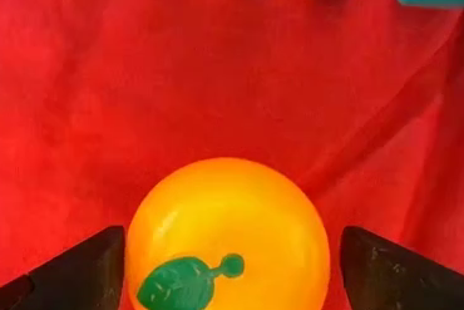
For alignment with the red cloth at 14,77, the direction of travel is left.
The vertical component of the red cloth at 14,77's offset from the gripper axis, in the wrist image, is 40mm up.
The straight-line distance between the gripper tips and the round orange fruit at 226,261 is 15mm.
